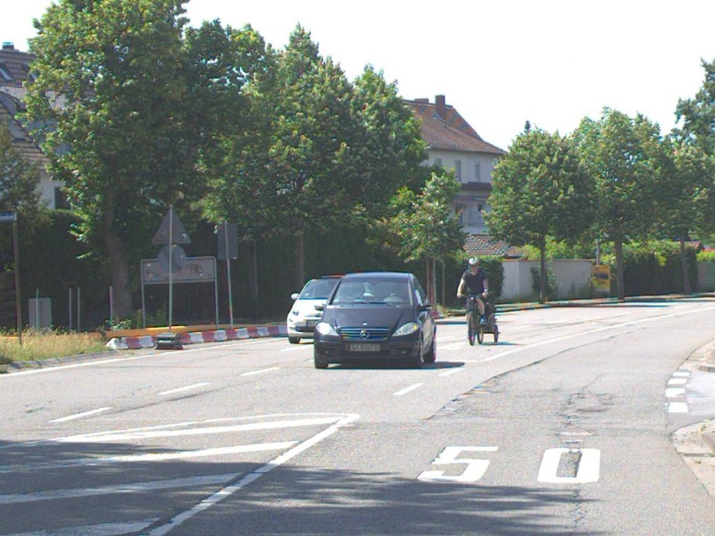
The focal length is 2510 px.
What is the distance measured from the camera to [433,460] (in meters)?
22.1

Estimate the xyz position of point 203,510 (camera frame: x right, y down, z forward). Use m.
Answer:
(-1.05, 1.64, 17.13)

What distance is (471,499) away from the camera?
18.0 meters

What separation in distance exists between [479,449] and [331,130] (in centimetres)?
5477

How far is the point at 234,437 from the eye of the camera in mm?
25091

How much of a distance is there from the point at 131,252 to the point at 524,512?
53.0m

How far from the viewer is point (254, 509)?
56.5 feet

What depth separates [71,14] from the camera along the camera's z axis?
69.1 m

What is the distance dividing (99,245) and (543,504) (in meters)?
56.9

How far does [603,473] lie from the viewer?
20.7 metres

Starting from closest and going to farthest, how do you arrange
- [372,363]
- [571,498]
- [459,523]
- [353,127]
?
[459,523]
[571,498]
[372,363]
[353,127]

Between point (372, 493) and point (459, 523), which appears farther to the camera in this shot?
point (372, 493)

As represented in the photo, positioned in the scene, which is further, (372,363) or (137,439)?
(372,363)

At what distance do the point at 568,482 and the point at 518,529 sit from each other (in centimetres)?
366

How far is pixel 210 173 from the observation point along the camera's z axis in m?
69.0

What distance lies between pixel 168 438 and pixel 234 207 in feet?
177

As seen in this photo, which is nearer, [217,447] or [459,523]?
[459,523]

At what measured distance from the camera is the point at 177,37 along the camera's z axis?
65007mm

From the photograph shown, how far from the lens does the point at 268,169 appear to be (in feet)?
258

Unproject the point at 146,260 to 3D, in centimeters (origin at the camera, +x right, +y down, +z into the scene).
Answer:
(-579, -19, 6925)

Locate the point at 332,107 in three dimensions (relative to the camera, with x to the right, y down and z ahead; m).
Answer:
(-0.78, -4.97, 78.44)

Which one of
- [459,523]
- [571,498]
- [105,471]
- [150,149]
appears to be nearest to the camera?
[459,523]

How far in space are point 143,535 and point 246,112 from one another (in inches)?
2125
